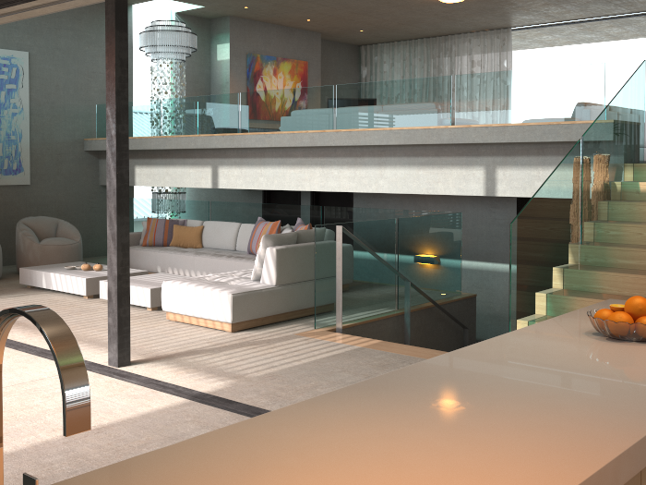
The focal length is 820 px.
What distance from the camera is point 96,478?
170 cm

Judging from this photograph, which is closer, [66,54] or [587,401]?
[587,401]

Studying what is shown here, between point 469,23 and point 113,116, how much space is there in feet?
37.1

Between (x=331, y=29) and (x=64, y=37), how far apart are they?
5.77 m

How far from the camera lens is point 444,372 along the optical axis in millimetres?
2587

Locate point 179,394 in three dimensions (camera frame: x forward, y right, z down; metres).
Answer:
(5.53, -0.97, 1.02)

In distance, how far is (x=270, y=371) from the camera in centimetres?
615

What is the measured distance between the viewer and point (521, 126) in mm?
8364

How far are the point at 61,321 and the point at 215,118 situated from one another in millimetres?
10578

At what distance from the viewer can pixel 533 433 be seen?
79.5 inches

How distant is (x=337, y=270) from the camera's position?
7.65 m

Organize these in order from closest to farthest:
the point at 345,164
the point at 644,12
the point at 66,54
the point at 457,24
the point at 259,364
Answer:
1. the point at 259,364
2. the point at 345,164
3. the point at 66,54
4. the point at 644,12
5. the point at 457,24

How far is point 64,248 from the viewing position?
11278 millimetres

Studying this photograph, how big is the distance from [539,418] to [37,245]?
10077 millimetres

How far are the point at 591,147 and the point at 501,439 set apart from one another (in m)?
5.67

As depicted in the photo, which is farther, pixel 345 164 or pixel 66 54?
pixel 66 54

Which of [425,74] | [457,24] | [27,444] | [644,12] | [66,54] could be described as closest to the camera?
[27,444]

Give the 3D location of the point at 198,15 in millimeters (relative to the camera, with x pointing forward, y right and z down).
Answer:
(14785, -2292, -4195)

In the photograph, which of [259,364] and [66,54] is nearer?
[259,364]

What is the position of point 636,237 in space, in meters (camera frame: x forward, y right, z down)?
(7.08, 2.67, -0.05)

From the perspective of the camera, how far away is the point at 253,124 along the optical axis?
11037 millimetres

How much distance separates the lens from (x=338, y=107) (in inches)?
397

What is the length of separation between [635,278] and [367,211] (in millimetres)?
4627
